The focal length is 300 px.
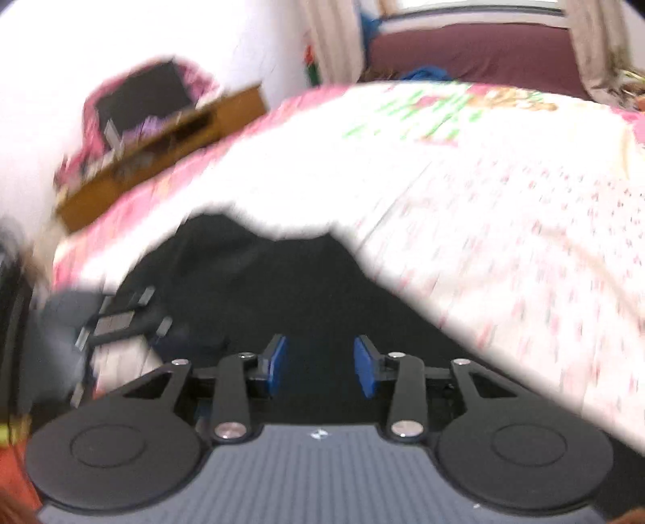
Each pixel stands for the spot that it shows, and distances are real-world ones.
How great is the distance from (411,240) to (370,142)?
36.8 cm

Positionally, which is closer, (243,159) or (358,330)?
(358,330)

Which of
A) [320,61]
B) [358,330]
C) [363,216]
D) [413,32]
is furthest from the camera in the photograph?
[320,61]

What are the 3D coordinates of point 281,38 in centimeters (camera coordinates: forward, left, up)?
(201.2, 31.7, 204.3)

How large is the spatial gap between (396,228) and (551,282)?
205 mm

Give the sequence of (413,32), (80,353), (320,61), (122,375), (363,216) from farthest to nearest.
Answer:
(320,61), (413,32), (363,216), (122,375), (80,353)

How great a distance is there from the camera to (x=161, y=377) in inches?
3.06

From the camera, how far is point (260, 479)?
4.3 centimetres

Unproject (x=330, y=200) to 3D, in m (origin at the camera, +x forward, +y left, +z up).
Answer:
(0.478, -0.021, 0.118)

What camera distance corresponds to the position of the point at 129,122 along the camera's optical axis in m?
1.409

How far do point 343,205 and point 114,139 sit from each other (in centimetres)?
157.7

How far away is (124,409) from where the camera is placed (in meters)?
0.056

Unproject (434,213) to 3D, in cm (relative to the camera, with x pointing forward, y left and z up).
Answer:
(37.7, -15.7, 8.1)

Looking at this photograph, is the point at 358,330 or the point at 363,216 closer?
the point at 358,330

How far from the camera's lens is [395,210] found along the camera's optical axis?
0.404 meters

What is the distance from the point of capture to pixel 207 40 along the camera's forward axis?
5.372ft

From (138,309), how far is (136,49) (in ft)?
7.285

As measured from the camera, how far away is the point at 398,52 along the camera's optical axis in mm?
1724

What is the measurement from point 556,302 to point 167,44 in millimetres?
2432

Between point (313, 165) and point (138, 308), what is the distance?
0.510m

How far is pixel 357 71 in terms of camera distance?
1999 mm

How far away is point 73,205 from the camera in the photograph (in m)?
1.149

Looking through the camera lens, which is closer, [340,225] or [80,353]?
[80,353]
